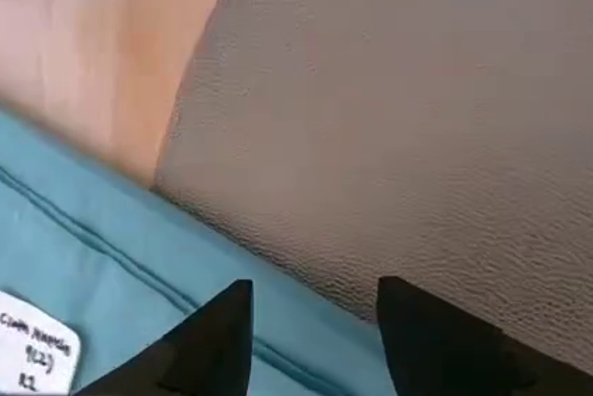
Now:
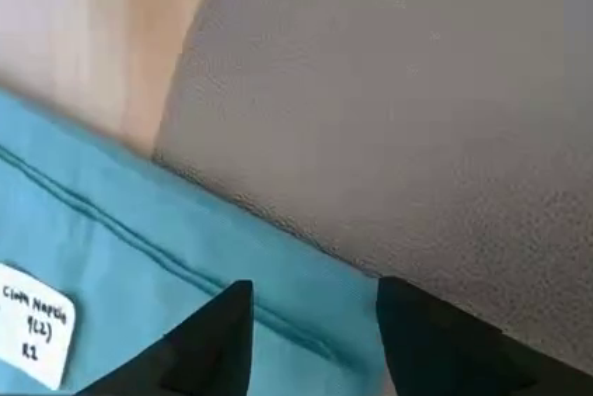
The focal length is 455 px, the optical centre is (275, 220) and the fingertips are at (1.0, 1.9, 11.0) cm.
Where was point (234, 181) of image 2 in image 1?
[235, 213]
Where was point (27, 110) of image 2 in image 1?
[28, 133]
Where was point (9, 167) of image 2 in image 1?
[11, 191]
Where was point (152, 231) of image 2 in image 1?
[162, 267]
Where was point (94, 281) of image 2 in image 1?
[101, 314]
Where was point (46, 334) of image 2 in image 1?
[47, 365]
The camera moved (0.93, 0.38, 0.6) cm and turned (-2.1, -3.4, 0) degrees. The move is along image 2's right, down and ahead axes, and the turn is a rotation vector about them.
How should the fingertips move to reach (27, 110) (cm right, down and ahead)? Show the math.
Match in image 1: (28, 133)
Lens distortion: small
Without the rotation = (28, 133) rotated by (2.1, 3.4, 0) degrees = (60, 118)
Shift in x = 60 - 27 = 33 px
Pixels from centre = 60 - 275 = -215 px
Depth = (focal length * move right - pixels from centre * move ahead) / shift = (455 * 0.93 - (-215) * 0.6) / 33 = (423.15 - (-129)) / 33 = 552.15 / 33 = 16.7 cm
Right of the camera = (x - centre x) * depth / focal length = (27 - 275) * 16.7 / 455 = -9.1 cm
Down from the camera = (y - centre y) * depth / focal length = (110 - 220) * 16.7 / 455 = -4.0 cm
From the fingertips = (right, down, depth) - fingertips = (-9.1, -4.0, 16.7) - (1.0, 1.9, 11.0) = (-10.1, -5.9, 5.7) cm
If I closed now, would that point be between the fingertips? no
